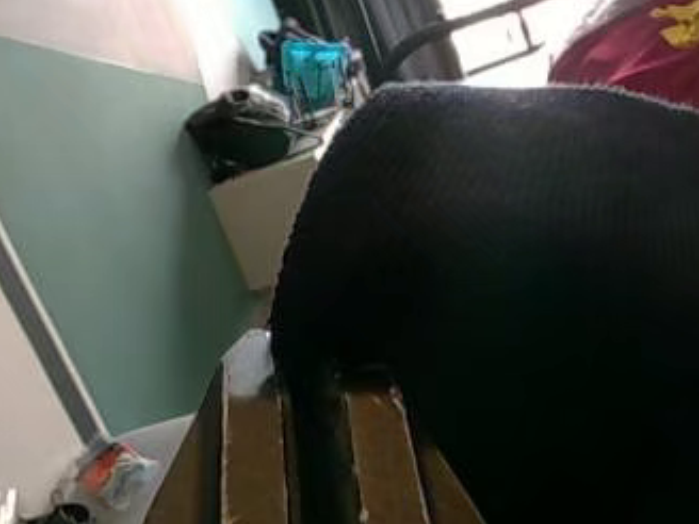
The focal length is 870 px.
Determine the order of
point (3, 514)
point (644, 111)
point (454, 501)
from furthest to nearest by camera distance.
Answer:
point (3, 514) > point (644, 111) > point (454, 501)

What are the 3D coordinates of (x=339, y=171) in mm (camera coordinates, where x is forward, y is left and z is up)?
(104, 1, 11)

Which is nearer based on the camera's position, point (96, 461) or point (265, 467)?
point (265, 467)

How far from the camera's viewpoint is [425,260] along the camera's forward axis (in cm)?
9.9

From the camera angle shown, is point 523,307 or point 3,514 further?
point 3,514

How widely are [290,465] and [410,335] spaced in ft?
0.088

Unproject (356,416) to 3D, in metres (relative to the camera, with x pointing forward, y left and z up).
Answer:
(0.084, -0.001, -0.015)

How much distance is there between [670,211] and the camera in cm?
10.4

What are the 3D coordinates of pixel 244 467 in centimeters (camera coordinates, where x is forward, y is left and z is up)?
(7.7, 0.9, -1.8)

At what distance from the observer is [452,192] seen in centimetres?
10.0

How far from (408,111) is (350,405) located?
40 mm

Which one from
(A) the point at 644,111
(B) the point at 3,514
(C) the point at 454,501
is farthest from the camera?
(B) the point at 3,514

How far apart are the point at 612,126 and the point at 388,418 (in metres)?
0.049

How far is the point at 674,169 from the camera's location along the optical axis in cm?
10.7

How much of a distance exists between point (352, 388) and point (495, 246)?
0.081 feet

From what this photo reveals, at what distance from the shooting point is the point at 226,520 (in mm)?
72

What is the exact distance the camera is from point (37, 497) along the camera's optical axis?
53.54 inches

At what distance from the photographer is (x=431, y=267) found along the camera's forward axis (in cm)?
9.9

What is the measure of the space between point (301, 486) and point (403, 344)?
0.023 metres

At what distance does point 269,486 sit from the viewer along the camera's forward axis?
7.5cm

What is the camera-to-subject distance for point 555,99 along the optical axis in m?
0.111

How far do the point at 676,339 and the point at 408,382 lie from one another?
0.099 ft

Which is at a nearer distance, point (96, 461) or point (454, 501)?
point (454, 501)
